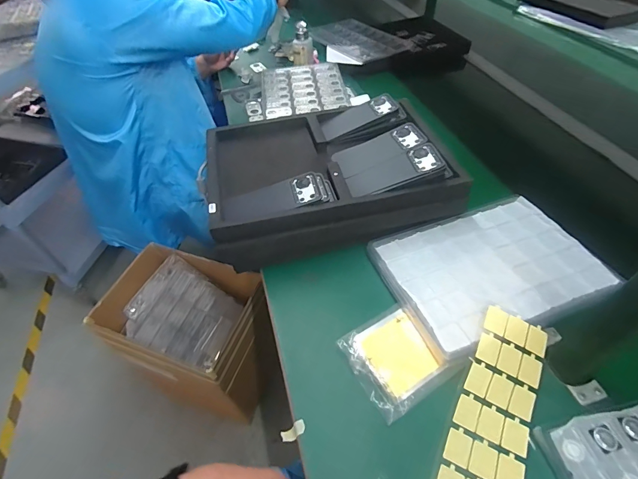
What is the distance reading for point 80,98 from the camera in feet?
2.866

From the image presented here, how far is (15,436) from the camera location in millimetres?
1129

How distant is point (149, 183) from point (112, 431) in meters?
0.833

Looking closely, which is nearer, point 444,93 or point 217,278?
point 217,278

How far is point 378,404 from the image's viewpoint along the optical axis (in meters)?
0.438

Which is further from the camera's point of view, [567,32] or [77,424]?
[567,32]

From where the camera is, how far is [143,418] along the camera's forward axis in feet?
3.783

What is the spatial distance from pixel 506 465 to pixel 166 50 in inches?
39.95

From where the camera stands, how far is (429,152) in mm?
576

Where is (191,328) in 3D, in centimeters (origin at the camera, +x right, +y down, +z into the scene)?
(-35.8, 25.1, 96.5)

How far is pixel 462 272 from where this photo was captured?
0.533 m

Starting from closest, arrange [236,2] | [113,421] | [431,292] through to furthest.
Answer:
1. [431,292]
2. [236,2]
3. [113,421]

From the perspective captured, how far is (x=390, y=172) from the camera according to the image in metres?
0.573

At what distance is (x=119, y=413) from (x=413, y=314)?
115.7 centimetres

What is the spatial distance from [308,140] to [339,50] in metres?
0.596

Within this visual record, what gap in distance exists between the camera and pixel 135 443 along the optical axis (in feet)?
3.655

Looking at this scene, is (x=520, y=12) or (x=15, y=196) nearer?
(x=15, y=196)

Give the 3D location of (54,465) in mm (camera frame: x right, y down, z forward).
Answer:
(-830, 710, 1073)

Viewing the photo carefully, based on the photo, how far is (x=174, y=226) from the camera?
1.126 m

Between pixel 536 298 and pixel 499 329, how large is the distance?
8.9 centimetres

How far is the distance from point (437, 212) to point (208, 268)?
702 mm

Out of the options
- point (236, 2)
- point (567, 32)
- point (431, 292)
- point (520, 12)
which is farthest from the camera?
point (520, 12)

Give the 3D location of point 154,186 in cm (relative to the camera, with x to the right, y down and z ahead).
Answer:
(-48.9, -15.7, 102.5)
